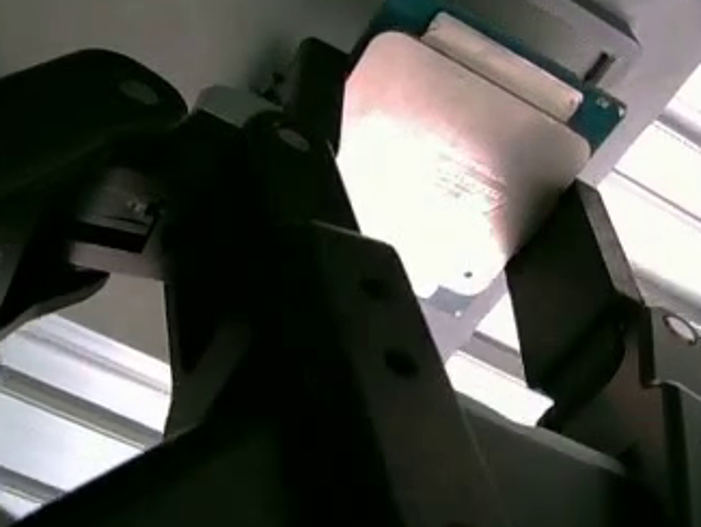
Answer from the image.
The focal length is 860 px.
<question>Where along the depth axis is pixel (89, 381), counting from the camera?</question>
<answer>244 millimetres</answer>
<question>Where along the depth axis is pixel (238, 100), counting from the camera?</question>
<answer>121 millimetres</answer>
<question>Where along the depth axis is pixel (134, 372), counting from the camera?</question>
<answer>241 millimetres</answer>
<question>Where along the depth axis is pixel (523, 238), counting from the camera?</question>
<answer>151 millimetres</answer>
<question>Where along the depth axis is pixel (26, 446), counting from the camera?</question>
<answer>260 millimetres</answer>
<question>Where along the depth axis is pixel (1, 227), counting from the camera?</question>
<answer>88 millimetres</answer>
